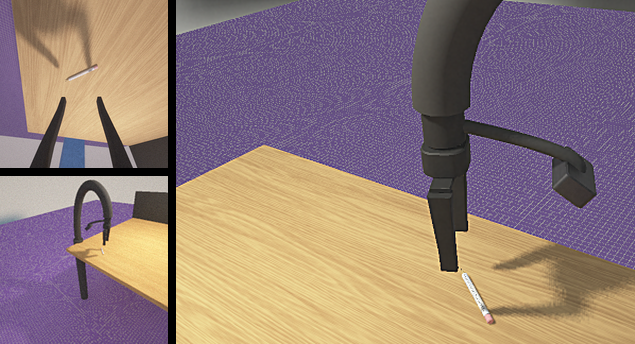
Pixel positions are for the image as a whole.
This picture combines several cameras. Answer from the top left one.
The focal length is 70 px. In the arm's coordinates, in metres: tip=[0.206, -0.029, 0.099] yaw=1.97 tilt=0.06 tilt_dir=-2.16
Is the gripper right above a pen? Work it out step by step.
Pen: at (82, 73)
Going straight down, the gripper lands at: (82, 80)
Offset right in the image ≈ 0.002 m
Offset up in the image ≈ 0.027 m
Image right, in the arm's axes = (cos(yaw), sin(yaw)) = (cos(1.97), sin(1.97)) = (-0.389, 0.921)
Image up, in the arm's axes = (-sin(yaw), cos(yaw)) = (-0.921, -0.389)
Move = offset right × image right + offset up × image up = 0.002 × (-0.389, 0.921) + 0.027 × (-0.921, -0.389) = (-0.026, -0.009) m
New position = tip + move = (0.206, -0.029) + (-0.026, -0.009) = (0.180, -0.038) m
Length of the move = √((-0.026)² + (-0.009)²) = 0.028 m
Lined up (within 0.02 m)? 0.028 ≥ 0.02, so no
